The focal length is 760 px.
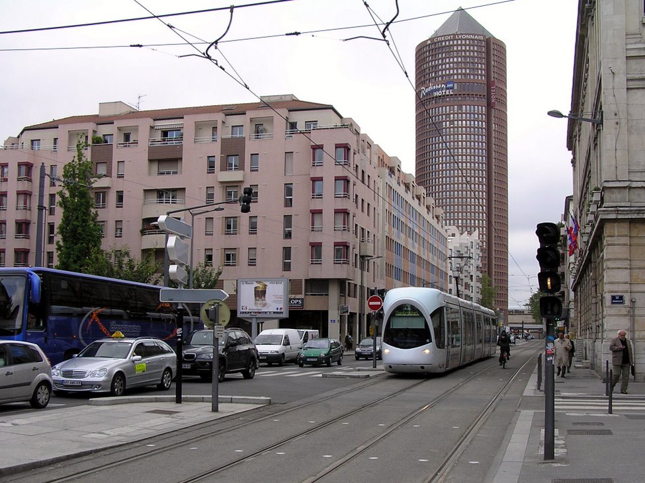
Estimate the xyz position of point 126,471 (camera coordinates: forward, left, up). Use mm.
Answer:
(9404, 2422, -2838)

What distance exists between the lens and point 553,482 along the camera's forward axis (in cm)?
871

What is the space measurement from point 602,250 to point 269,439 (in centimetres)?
1833

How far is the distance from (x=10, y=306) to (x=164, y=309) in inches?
188

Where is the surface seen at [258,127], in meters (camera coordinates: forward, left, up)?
(67.34, 5.60, 10.03)

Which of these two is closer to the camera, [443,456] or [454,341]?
[443,456]

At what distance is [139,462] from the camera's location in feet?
33.0

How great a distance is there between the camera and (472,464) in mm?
10124

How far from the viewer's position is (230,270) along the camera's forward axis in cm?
6601

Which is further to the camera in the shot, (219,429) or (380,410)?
(380,410)

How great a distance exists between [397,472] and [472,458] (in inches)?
62.3

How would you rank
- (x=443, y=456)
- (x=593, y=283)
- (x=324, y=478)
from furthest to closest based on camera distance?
(x=593, y=283) → (x=443, y=456) → (x=324, y=478)

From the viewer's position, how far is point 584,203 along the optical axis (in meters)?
41.4

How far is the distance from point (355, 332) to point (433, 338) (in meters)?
45.0

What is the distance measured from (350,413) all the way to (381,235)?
206 ft

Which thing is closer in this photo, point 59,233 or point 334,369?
point 334,369

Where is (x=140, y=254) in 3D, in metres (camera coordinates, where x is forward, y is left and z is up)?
(67.45, 16.08, -1.11)

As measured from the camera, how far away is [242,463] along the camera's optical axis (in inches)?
393

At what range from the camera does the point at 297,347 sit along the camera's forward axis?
3993 cm

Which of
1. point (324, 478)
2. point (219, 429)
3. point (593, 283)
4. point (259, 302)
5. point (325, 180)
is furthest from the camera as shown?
point (325, 180)

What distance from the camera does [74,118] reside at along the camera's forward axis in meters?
77.1

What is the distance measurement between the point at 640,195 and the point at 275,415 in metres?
15.3

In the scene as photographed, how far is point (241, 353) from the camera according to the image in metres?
25.3
